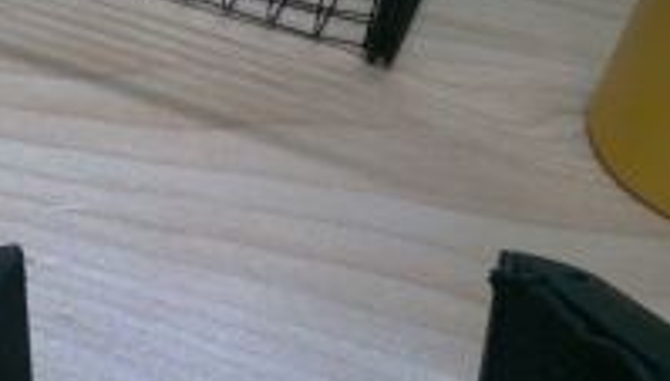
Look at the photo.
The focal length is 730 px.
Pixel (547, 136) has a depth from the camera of 0.20m.
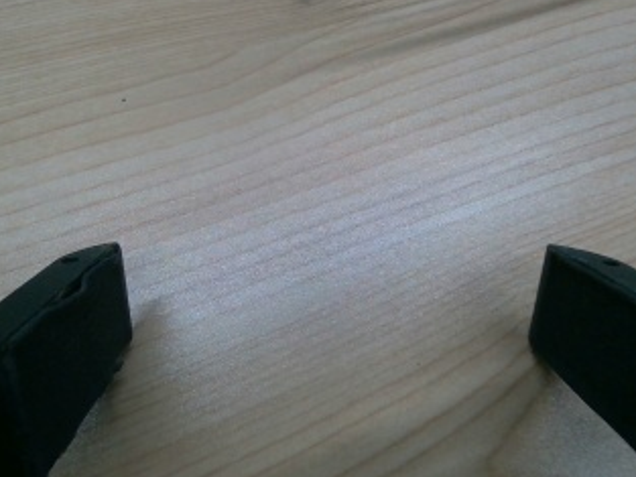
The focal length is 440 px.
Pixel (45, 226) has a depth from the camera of 0.11m.
